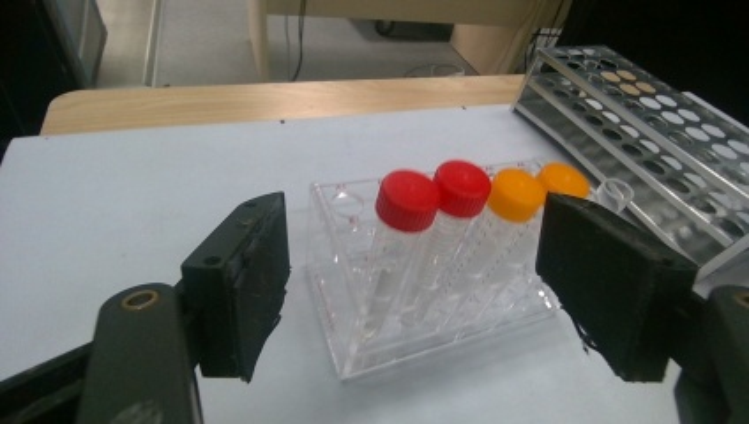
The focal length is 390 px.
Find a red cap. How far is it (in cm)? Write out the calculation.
Position in the image: (407, 205)
Endpoints: (378, 193), (436, 208)
Span in pixels = sqrt((436 - 378)^2 + (208 - 193)^2) = 60 px
Physical span: about 2.0 cm
Distance = focal length * physical span / span in pixels = 390 * 2.0 / 60 = 13.0 cm
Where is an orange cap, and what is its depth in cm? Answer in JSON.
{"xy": [518, 193], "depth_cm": 14.5}
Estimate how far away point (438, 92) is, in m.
0.48
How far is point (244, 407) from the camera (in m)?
0.19
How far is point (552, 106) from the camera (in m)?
0.40
